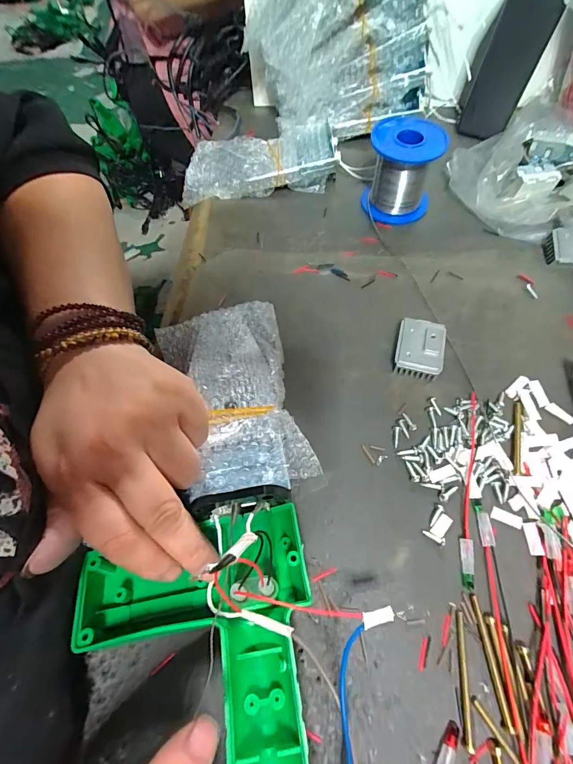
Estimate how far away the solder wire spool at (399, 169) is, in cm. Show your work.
Opposite edges: (405, 115), (405, 224)
Real span ≈ 10.1 cm
Span in pixels = 224 − 115 = 109 px
Focal length ≈ 370 px
Distance = focal length × real span ÷ span in pixels = 370 × 10.1 ÷ 109 = 34.3 cm
